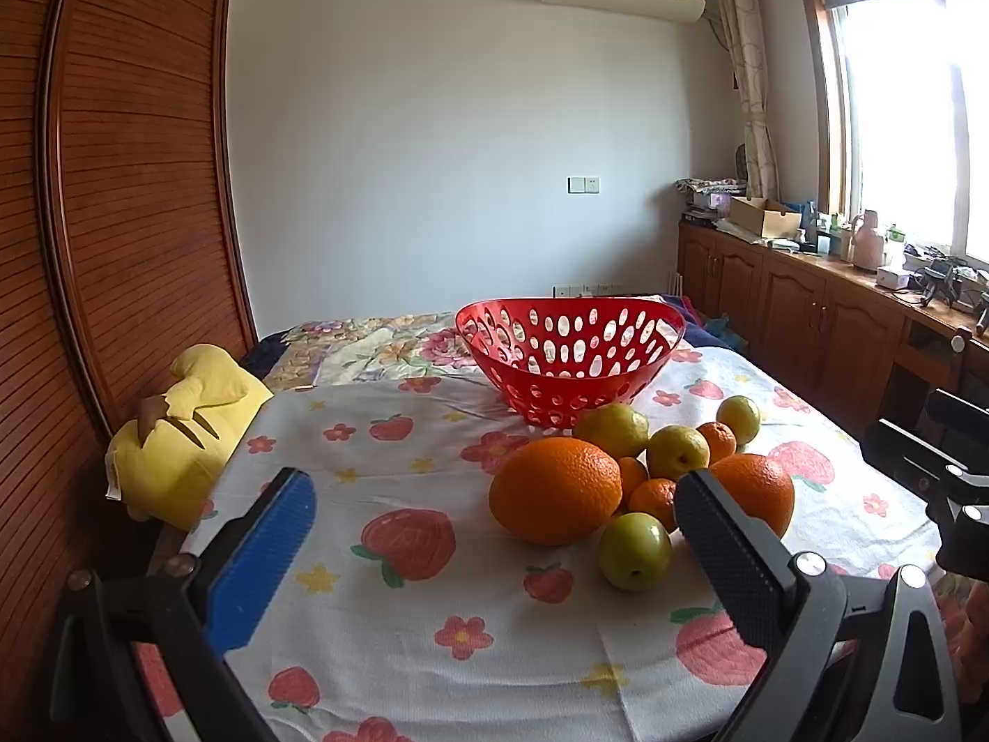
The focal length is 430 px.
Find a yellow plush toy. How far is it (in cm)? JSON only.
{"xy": [165, 460], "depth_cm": 45.6}
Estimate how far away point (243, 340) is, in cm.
119.6
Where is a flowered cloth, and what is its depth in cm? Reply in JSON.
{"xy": [424, 649], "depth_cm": 21.3}
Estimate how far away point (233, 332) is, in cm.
113.3
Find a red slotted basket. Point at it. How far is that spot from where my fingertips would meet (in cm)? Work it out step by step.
Where the fingertips would meet: pixel (496, 460), depth ~ 13.1 cm
Red slotted basket: pixel (556, 356), depth ~ 54.7 cm
Forward = object depth - fingertip depth = 54.7 - 13.1 = 41.6 cm
Right of the fingertips ~ 7.7 cm
Down from the fingertips ~ -2.4 cm
Straight-line distance = sqrt(forward**2 + right**2 + down**2) = sqrt(41.6**2 + 7.7**2 + (-2.4)**2) = 42.4 cm
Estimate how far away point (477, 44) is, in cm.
174.2
